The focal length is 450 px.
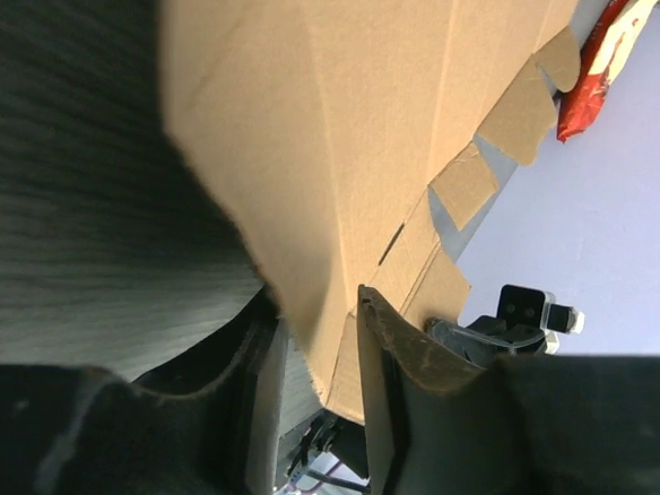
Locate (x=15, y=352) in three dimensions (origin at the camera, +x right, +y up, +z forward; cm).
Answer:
(-6.4, -2.1, 9.0)

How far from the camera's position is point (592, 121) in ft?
2.212

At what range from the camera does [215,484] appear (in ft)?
0.205

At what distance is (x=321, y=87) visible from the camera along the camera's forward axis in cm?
11.5

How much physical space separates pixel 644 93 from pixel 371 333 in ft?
2.728

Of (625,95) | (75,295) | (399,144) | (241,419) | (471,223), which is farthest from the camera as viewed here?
(625,95)

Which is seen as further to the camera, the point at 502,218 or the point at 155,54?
the point at 502,218

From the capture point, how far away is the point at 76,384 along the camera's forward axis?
3.3cm

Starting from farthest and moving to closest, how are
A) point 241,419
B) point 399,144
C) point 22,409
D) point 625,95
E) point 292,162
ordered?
1. point 625,95
2. point 399,144
3. point 292,162
4. point 241,419
5. point 22,409

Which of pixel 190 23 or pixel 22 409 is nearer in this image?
pixel 22 409

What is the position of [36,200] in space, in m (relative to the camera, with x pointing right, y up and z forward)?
(-0.050, 0.008, 0.075)

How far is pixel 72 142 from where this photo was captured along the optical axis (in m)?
0.075

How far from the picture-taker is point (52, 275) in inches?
3.43

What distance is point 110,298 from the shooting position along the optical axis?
0.105 metres

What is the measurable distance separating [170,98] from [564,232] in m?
0.773

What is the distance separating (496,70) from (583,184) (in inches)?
22.44

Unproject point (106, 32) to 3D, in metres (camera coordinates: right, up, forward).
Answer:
(-0.035, 0.034, 0.069)

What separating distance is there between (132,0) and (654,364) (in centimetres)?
8.3

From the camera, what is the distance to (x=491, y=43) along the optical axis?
219mm

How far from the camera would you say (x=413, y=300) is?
11.14 inches

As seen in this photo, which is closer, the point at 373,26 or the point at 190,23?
the point at 190,23

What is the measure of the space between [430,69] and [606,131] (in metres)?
0.702

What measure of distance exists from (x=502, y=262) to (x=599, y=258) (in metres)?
0.149
